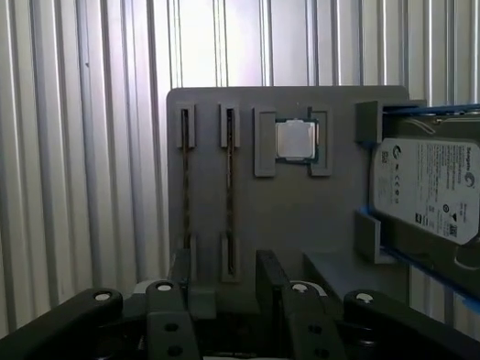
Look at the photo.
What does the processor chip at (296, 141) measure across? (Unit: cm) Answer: About 3.2cm across.
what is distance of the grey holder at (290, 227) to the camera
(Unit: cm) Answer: Looks like 31.1cm.
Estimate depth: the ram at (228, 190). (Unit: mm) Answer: Maybe 307mm.
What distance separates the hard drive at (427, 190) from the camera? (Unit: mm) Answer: Close to 229mm.
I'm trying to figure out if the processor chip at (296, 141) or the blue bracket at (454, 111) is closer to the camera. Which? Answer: That would be the blue bracket.
